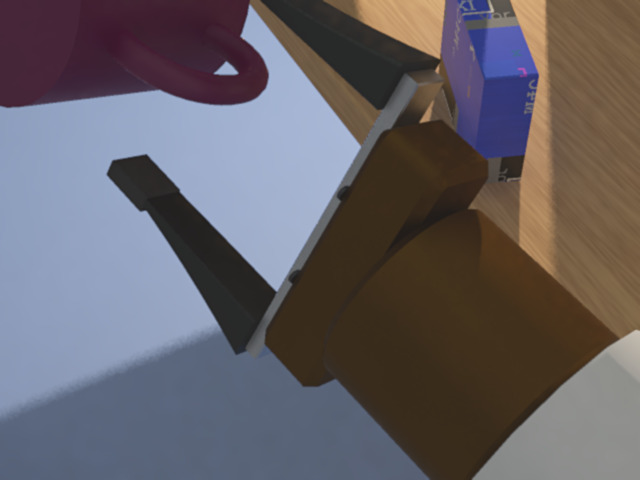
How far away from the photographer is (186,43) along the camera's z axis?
0.391 metres

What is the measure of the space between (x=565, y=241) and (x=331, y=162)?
102.3cm

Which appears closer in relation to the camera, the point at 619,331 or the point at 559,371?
the point at 559,371

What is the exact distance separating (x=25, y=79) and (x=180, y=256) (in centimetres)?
7.7

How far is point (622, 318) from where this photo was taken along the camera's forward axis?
1.834ft

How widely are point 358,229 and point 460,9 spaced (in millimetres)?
308

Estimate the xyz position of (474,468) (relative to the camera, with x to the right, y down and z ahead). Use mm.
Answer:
(40, 59, 294)

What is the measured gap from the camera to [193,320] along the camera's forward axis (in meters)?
1.419

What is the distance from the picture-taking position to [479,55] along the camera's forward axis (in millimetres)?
575

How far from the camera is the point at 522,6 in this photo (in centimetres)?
72.6

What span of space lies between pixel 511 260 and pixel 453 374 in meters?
0.038

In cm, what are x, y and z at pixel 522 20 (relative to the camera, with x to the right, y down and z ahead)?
(12.7, -13.8, 71.6)

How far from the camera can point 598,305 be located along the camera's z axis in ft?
1.852

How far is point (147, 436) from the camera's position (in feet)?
4.293

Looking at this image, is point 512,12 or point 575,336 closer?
point 575,336

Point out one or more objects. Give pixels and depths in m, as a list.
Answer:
- box (489, 82): 0.565 m

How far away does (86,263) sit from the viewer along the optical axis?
1.483 metres

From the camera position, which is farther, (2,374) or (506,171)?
(2,374)
